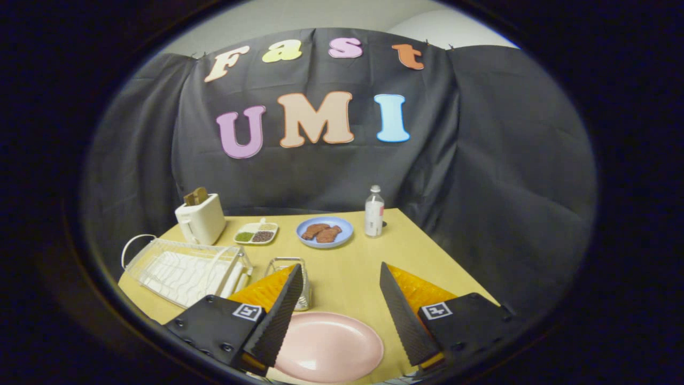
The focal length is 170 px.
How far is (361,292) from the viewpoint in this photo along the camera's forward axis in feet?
1.231

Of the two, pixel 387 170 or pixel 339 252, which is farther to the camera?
pixel 387 170

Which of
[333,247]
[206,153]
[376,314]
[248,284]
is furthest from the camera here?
[206,153]

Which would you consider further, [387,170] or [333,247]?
[387,170]

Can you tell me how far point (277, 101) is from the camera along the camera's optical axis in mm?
686

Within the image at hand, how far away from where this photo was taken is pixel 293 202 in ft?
2.924

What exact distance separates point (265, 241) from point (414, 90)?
3.550ft

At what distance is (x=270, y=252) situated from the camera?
52.1 cm

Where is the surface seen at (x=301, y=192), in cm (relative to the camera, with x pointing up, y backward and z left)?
(3.7, -87.4, 22.1)

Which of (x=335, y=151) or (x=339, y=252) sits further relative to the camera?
(x=335, y=151)

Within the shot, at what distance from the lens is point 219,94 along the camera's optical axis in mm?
610

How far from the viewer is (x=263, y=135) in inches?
29.43

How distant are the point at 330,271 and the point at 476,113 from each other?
103.6 centimetres

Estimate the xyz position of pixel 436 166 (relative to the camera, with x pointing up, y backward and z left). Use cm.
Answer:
(20.9, -85.6, -50.6)

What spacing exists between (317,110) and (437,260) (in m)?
0.862

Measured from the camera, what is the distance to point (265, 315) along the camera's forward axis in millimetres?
63

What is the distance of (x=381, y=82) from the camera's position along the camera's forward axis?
687mm

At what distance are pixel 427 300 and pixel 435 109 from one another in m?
0.978

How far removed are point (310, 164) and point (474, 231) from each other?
0.932 m

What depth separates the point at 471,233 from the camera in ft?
2.396

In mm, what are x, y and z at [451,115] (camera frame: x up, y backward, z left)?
(529, -730, -592)

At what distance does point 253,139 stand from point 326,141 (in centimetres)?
37.3

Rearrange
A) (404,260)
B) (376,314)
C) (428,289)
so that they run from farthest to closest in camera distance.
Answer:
(404,260), (376,314), (428,289)
